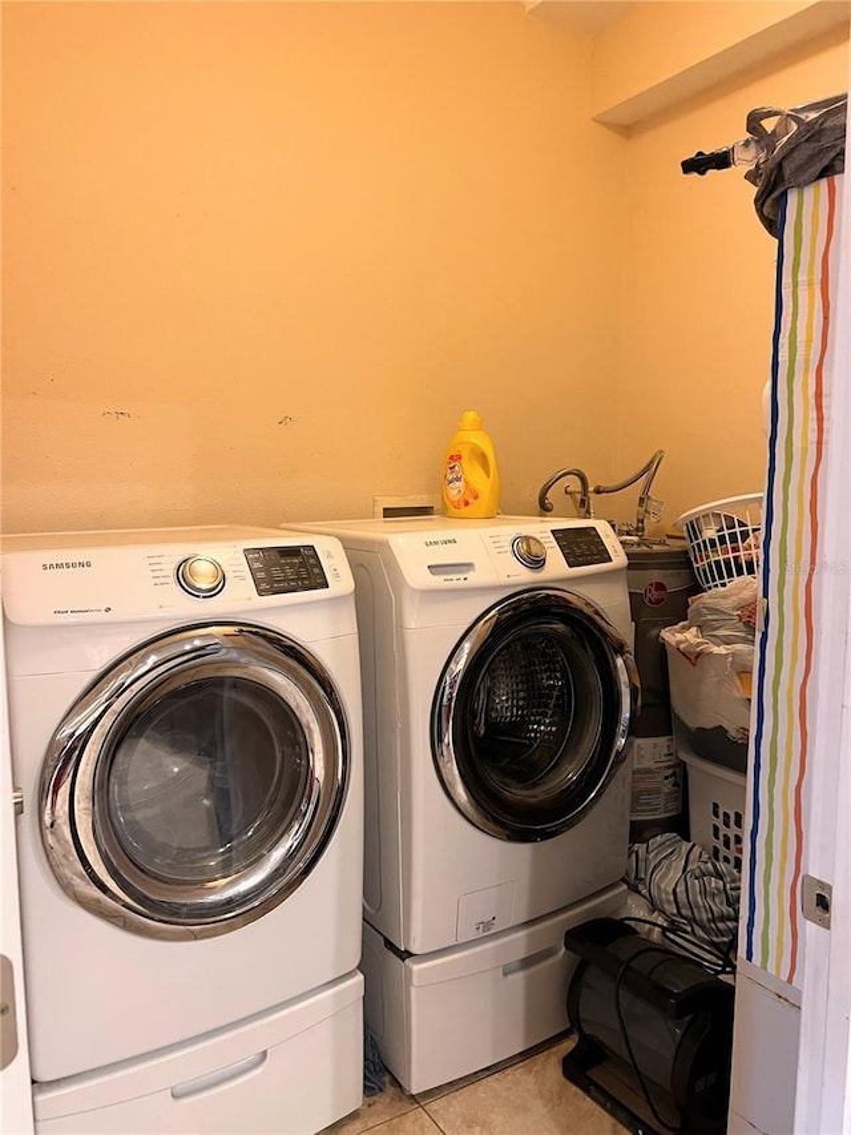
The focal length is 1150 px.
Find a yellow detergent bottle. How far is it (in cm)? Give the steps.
Position in the image: (471, 471)
Opposite edges: (468, 410), (472, 519)
Size in pixels = √((472 − 468)² + (519 − 410)²) = 109 px
Actual size ≈ 27.1 cm
Depth = focal length × actual size ÷ size in pixels = 1150 × 27.1 ÷ 109 = 285.9 cm
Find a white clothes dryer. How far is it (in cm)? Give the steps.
Position in the image: (486, 772)
Opposite edges: (466, 1071), (505, 516)
Size in pixels = √((505 − 466)² + (1071 − 516)²) = 556 px
Actual size ≈ 117.7 cm
Depth = focal length × actual size ÷ size in pixels = 1150 × 117.7 ÷ 556 = 243.4 cm
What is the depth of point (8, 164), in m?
2.478
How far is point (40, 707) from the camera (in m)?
1.957
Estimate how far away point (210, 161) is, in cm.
270.3
